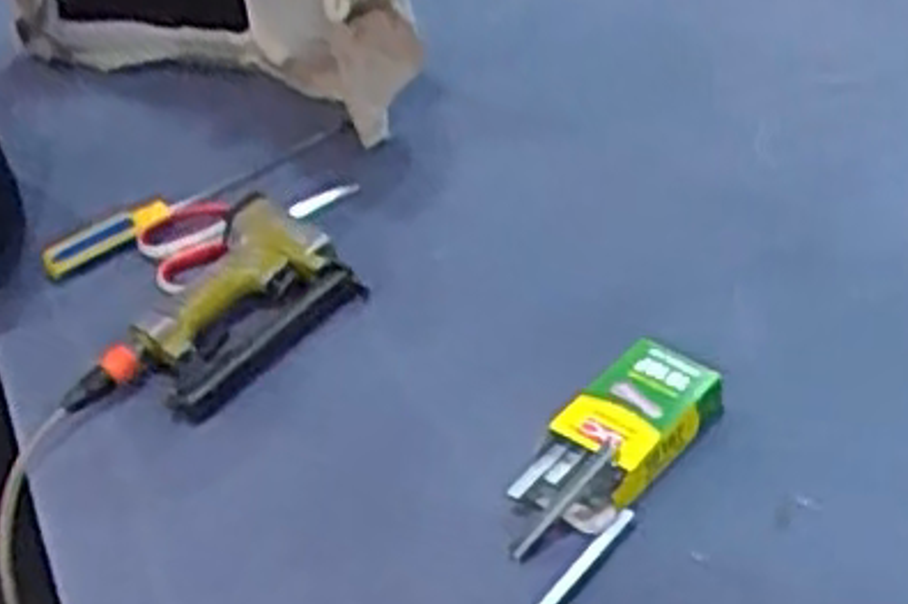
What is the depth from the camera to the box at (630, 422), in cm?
94.6
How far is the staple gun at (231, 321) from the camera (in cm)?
104.8
